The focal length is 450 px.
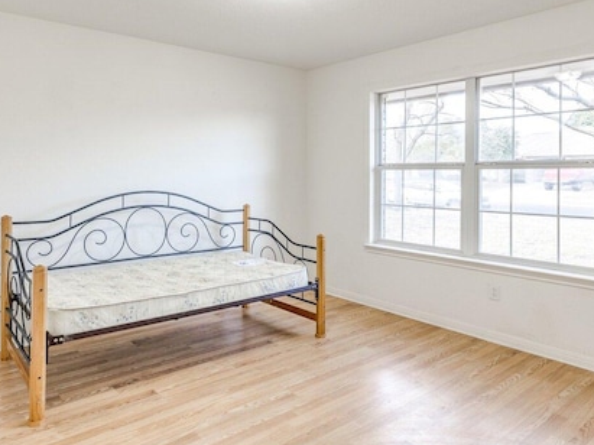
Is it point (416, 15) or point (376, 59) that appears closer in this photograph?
point (416, 15)

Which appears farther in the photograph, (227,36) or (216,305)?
(227,36)

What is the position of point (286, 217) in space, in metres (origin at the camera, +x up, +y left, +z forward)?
(0.07, 0.13, 4.80)

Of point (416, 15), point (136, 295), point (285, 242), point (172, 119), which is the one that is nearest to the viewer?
point (136, 295)

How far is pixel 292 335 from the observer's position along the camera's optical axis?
3.60m

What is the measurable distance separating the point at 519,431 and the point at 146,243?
279cm

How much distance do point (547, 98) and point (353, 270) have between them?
219 centimetres

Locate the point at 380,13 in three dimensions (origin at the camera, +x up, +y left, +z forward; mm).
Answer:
(1472, -578, 3154)

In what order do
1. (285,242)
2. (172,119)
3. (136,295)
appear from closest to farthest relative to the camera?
(136,295), (172,119), (285,242)

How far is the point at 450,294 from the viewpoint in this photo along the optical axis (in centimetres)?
389

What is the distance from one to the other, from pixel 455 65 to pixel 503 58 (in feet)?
1.19

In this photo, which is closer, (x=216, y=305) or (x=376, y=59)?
(x=216, y=305)

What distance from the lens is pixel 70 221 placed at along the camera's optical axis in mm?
3261

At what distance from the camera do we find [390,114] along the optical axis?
433 centimetres

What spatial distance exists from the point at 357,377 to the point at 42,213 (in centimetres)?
244

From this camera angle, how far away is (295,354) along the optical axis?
10.6 ft

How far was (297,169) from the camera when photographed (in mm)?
4860

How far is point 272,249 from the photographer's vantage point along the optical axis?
4.69m

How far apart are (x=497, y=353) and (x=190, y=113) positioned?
3.04m

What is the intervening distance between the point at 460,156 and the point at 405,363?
173 cm

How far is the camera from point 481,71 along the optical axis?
139 inches

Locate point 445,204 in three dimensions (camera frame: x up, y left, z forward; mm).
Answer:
(169, -1228, 3991)

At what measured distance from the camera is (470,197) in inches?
149
